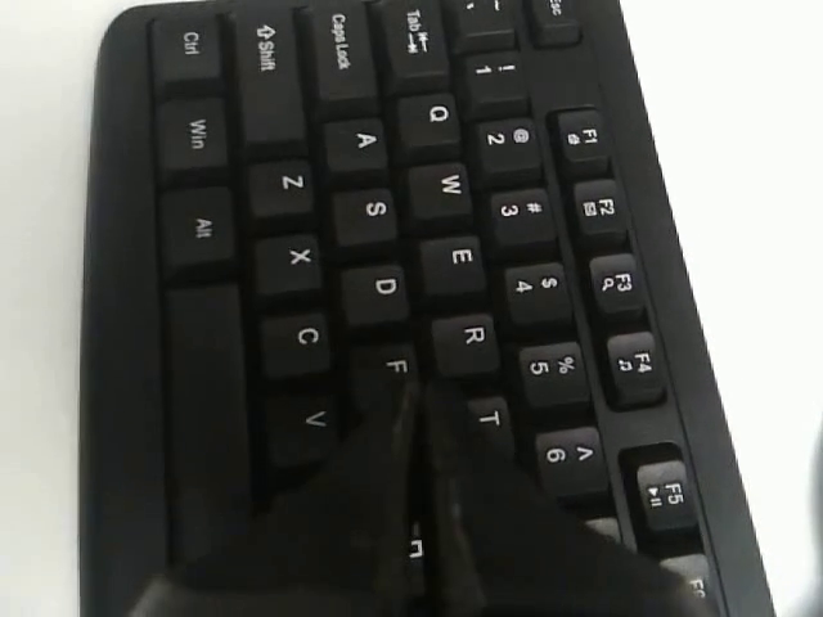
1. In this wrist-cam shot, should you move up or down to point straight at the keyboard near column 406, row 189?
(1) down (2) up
(2)
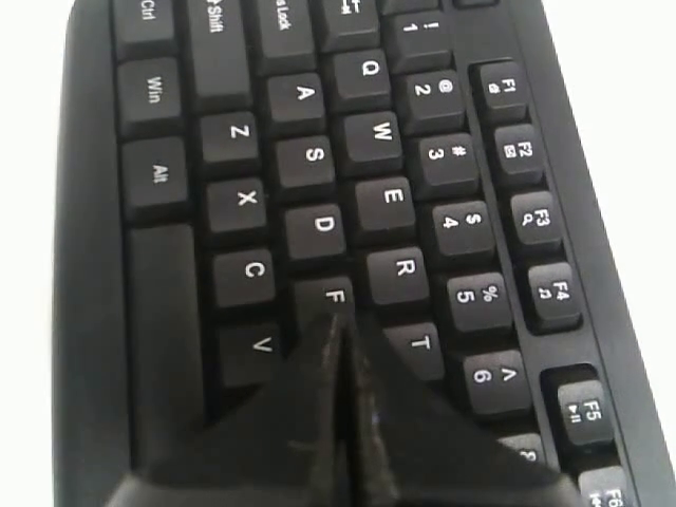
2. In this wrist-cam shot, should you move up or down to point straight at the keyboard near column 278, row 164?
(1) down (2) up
(2)
